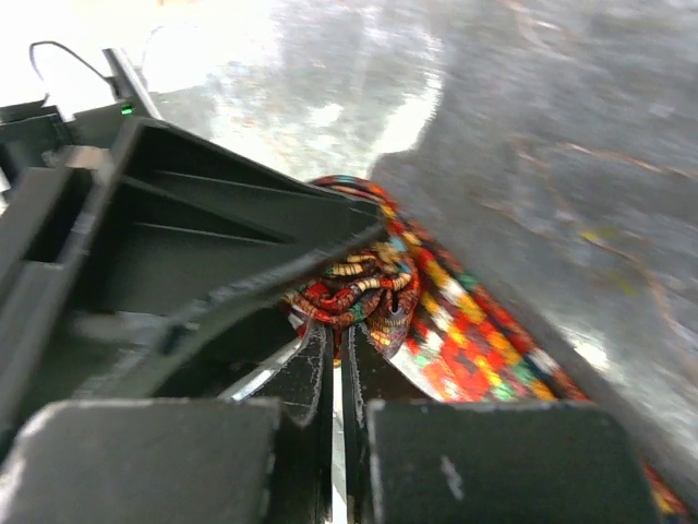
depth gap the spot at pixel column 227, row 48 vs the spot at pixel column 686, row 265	13 cm
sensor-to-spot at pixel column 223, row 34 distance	21 cm
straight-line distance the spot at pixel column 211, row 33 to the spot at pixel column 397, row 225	16 cm
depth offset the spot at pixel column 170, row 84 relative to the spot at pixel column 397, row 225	18 cm
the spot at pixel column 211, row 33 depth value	22 cm
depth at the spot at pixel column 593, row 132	8 cm
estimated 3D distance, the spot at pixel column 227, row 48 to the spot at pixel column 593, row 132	19 cm
